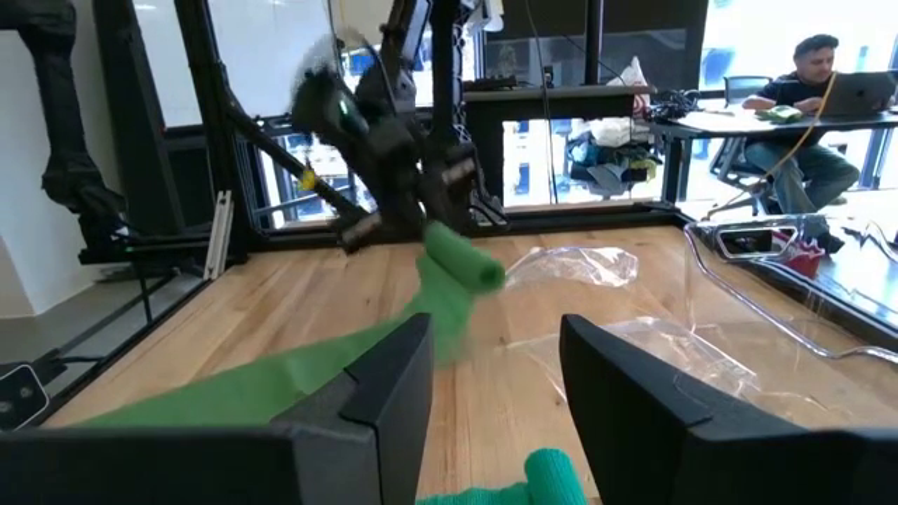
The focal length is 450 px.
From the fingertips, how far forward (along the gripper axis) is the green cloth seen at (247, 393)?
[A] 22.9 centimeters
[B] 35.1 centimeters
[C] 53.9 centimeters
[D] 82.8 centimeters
[A]
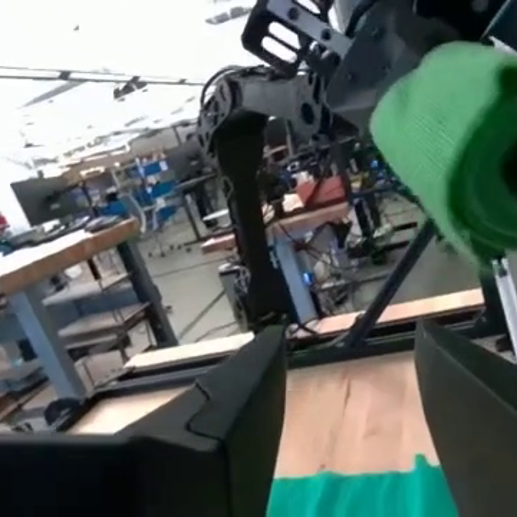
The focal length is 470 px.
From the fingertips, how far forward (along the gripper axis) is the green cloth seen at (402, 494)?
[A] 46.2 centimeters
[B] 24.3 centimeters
[B]
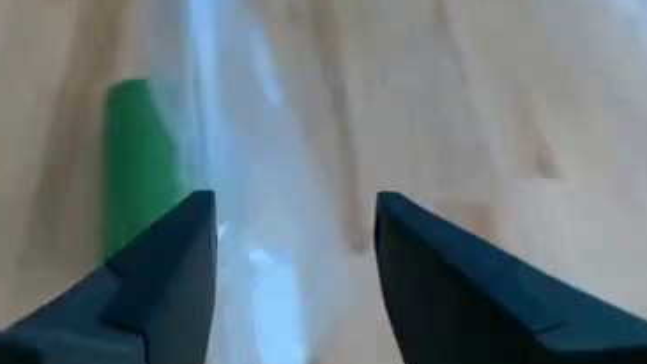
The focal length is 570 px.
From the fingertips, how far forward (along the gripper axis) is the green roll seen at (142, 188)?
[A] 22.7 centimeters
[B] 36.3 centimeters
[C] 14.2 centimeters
[C]
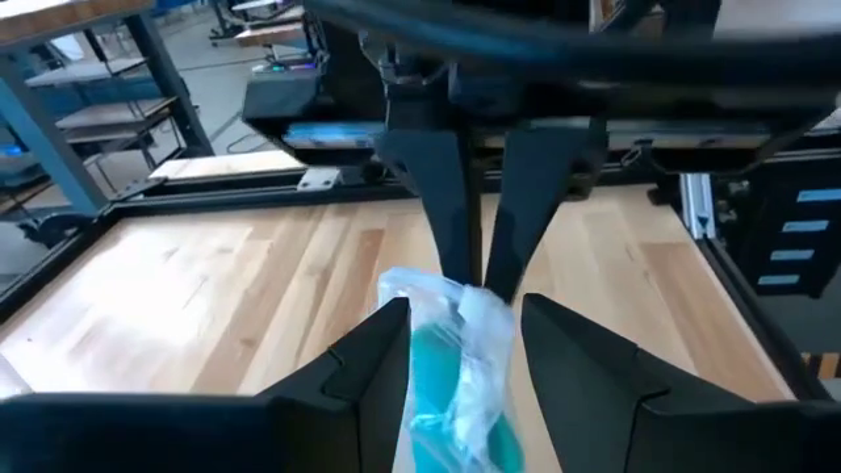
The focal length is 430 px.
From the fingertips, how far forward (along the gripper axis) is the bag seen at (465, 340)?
1.8 centimeters
